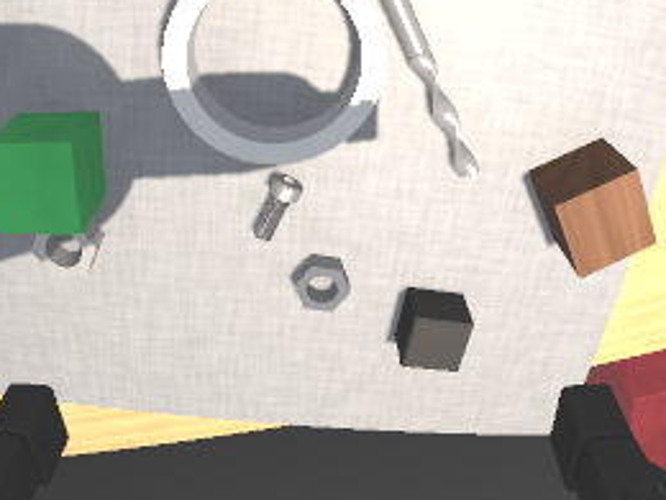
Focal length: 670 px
the nut seen at (329,293) distance to camera: 35.5 cm.
distance from camera to the cube seen at (44,173): 27.5 cm.
the bolt seen at (277,206) distance to camera: 32.4 cm.
the spot at (569,180) distance from viewpoint: 30.4 cm.
the spot at (452,142) depth: 31.4 cm.
more distant: the spot at (96,483) or the spot at (213,375): The spot at (96,483).
the spot at (388,208) depth (from camera): 33.9 cm.
